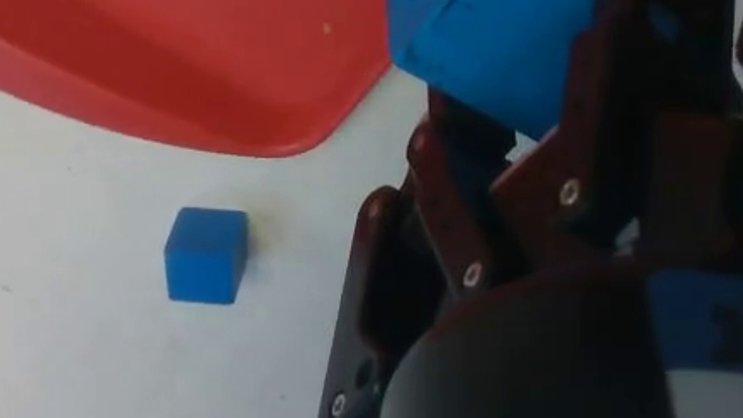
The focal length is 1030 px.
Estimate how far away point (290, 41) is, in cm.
38.5
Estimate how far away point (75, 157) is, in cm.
43.0
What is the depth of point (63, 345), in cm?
50.1
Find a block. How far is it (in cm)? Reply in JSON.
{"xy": [207, 242], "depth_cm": 42.7}
